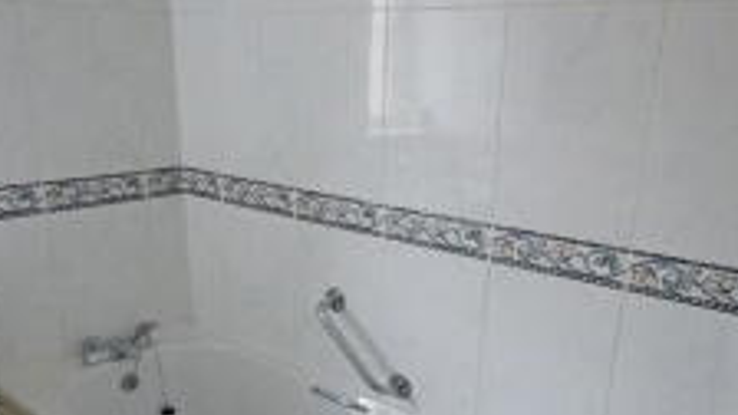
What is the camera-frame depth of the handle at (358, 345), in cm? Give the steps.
Opposite edges: (323, 292), (409, 403)
Physical span parallel to the image plane ≈ 38.3 cm
Span in the image = √((409 − 323)² + (403 − 292)²) = 140 px
Focal length ≈ 650 px
Distance = focal length × physical span ÷ span in the image = 650 × 38.3 ÷ 140 = 177.8 cm
